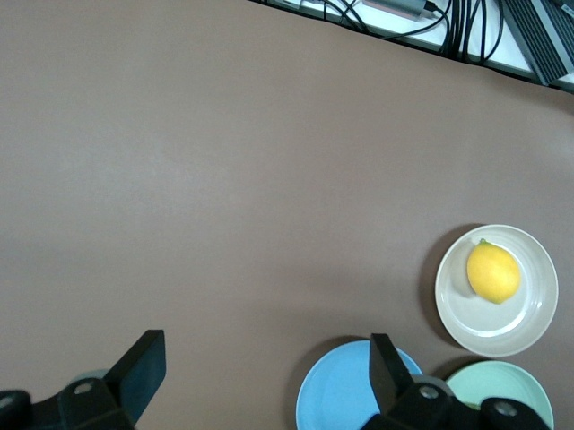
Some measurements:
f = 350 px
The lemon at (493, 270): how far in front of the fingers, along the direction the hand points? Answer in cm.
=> 30.4 cm
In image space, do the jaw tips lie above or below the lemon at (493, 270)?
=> Below
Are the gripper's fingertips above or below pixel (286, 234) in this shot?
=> Below
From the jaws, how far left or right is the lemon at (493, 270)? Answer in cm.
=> Right: 28.8 cm
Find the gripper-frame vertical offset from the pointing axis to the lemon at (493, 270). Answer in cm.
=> Down: 3.6 cm
